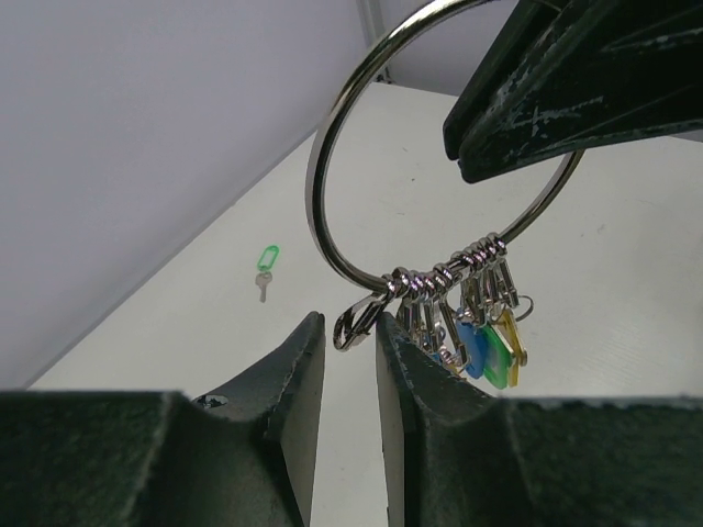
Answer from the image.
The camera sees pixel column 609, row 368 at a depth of 428 mm.
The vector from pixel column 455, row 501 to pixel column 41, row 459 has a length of 40 mm.
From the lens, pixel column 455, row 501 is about 48 mm away.
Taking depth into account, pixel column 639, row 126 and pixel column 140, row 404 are 126 mm apart.
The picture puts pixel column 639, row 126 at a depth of 109 mm.
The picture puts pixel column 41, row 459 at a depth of 31 mm.
